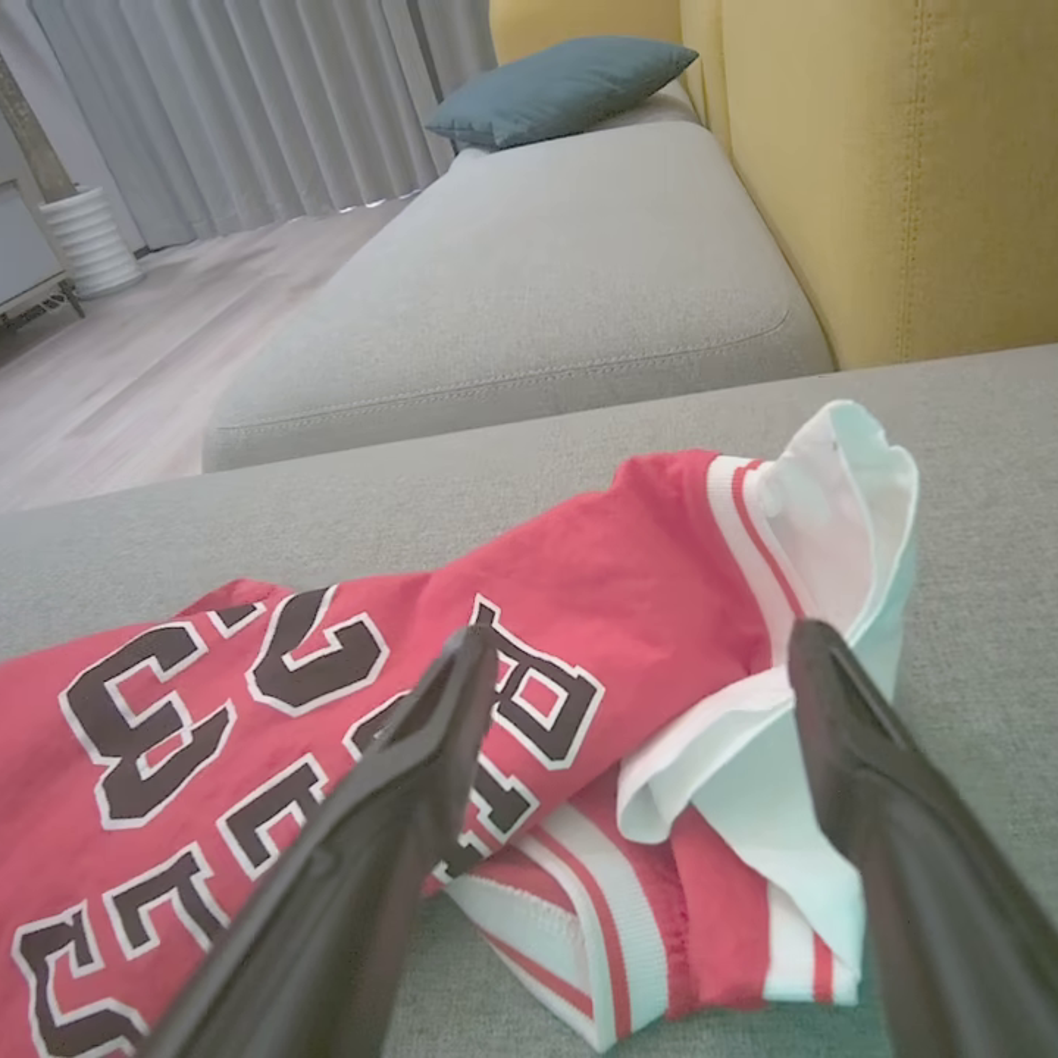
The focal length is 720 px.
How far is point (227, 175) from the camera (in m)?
3.36
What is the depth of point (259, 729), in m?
0.20
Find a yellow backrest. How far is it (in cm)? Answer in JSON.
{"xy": [1055, 162], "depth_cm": 42.1}
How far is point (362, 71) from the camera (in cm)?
309.4
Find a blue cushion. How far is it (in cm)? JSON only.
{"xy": [557, 83], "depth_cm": 144.6}
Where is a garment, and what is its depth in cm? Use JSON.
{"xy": [632, 589], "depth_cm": 20.2}
